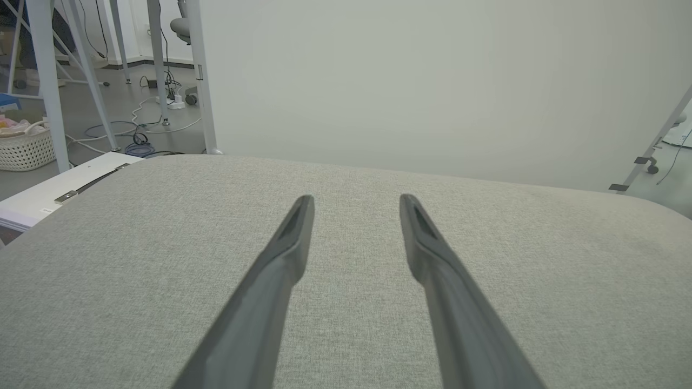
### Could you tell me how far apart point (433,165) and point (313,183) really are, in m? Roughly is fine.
About 0.43 m

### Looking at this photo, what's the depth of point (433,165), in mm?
About 707 mm

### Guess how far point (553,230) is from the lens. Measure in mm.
About 350 mm

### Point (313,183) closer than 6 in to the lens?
No

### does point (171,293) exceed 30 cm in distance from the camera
No

